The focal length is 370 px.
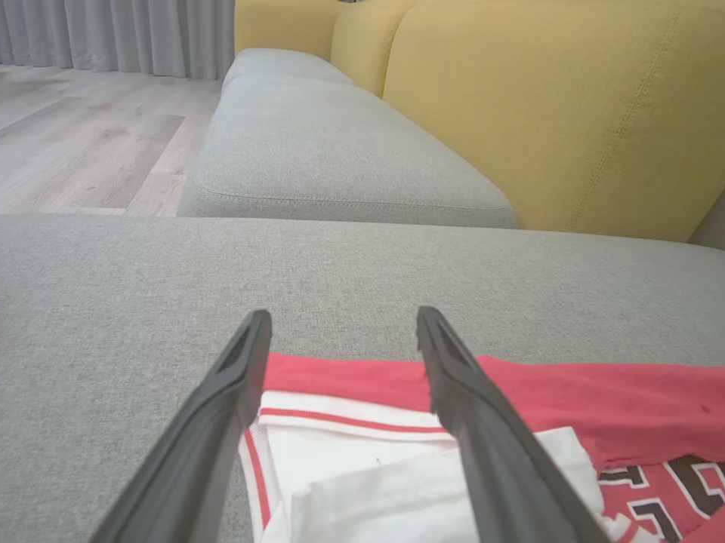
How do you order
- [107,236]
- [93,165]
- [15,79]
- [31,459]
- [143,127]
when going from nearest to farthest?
[31,459]
[107,236]
[93,165]
[143,127]
[15,79]

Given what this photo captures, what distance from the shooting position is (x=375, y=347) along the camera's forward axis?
9.11 inches

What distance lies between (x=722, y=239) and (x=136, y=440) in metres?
0.923

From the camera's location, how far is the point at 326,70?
180.0 centimetres

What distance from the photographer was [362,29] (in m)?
1.742

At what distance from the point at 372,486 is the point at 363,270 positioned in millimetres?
191

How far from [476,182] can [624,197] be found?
228 millimetres

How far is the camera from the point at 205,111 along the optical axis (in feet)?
7.347

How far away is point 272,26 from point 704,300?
107.39 inches

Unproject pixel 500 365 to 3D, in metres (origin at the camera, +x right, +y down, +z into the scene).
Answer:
(0.078, 0.054, 0.212)

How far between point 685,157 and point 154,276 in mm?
741

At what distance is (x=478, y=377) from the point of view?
0.079m

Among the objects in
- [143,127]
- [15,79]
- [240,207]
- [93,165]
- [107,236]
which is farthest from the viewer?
[15,79]

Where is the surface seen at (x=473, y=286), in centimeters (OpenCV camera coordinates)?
(9.1, 1.3, 30.7)

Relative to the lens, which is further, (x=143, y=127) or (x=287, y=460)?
(x=143, y=127)

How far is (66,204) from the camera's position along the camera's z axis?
1056 millimetres

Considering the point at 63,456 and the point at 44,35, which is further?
the point at 44,35

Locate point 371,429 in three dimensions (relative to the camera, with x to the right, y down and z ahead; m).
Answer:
(0.004, 0.076, 0.173)

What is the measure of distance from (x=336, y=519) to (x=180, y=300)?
0.578 feet

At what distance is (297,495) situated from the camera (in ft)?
0.415

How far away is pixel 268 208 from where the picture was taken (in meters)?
0.523

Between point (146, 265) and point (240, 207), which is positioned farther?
point (240, 207)

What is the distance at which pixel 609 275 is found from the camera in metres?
0.372
